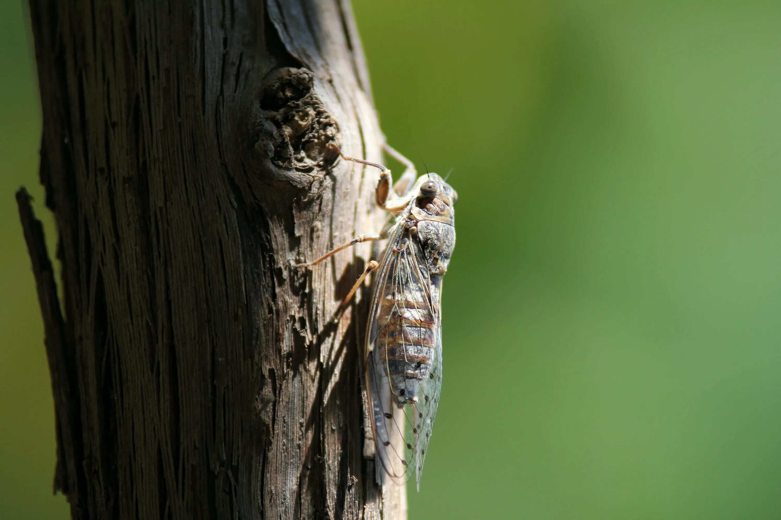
the wood knot len (centimetres) ... 1.1
length estimate for the cicada (centimetres) ... 4.2
